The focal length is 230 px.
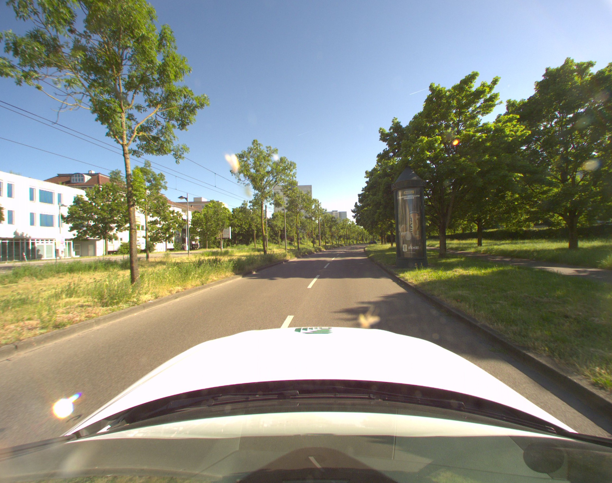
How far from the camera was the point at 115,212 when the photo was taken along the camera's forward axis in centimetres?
2936

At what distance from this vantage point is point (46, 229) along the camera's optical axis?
32376 millimetres

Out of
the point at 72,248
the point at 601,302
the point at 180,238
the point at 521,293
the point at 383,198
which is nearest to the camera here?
the point at 601,302

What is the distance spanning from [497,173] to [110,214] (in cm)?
3931

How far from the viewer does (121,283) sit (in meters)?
6.19

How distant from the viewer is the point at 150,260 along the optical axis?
18.0m

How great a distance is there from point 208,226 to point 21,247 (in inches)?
986

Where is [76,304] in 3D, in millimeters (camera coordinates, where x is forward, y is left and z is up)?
(4882, 4975, -1361)

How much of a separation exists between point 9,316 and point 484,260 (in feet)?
57.5

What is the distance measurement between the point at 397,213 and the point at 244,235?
5749 cm

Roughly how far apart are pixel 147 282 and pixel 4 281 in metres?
8.13

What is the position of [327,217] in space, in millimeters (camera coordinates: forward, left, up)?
(47011, -3553, 4569)

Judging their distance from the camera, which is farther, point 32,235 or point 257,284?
point 32,235

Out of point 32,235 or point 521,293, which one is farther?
point 32,235

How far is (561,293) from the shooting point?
4779 millimetres

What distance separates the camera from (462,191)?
15014 millimetres

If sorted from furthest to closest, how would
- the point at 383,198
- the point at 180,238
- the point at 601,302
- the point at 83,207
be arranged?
1. the point at 180,238
2. the point at 83,207
3. the point at 383,198
4. the point at 601,302

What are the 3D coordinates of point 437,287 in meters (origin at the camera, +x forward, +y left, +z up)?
(6.30, -3.50, -1.29)

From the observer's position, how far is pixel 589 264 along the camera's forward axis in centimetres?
935

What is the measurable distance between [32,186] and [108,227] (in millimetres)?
12203

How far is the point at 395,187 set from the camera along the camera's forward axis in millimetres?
11839

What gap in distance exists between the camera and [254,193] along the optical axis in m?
18.0

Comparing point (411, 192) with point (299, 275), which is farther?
point (411, 192)
